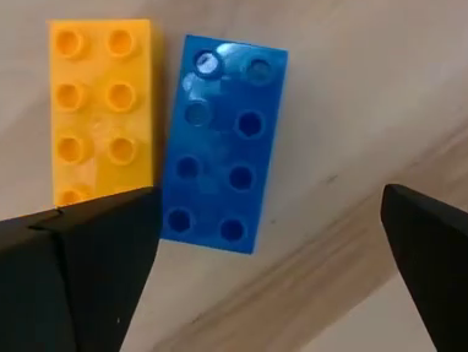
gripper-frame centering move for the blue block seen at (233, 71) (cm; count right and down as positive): -1, -3
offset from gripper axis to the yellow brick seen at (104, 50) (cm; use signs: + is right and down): -5, -4
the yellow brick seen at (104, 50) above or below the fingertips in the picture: above
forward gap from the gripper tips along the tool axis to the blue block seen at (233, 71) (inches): 1
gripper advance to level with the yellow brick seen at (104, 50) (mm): 36
